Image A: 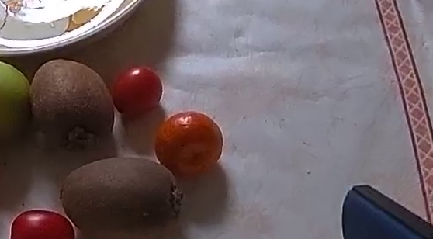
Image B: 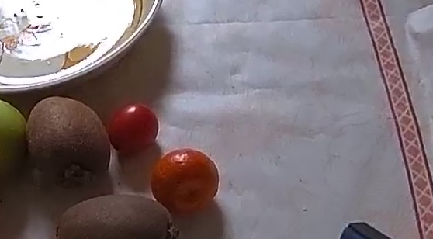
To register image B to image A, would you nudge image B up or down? up
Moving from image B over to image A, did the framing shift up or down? down
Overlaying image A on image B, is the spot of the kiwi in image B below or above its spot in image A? below
